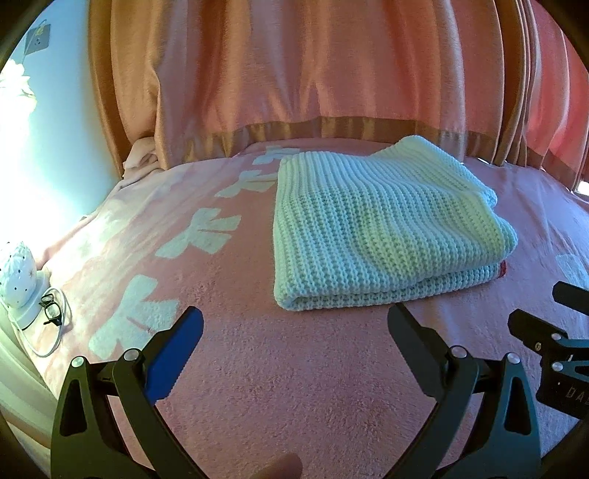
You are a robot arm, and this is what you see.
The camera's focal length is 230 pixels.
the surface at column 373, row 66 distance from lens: 13.6 inches
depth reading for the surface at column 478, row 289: 6.3 inches
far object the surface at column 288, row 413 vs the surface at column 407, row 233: the surface at column 407, row 233
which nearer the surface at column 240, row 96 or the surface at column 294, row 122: the surface at column 240, row 96
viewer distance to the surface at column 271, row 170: 16.3 inches
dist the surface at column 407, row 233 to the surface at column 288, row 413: 5.8 inches
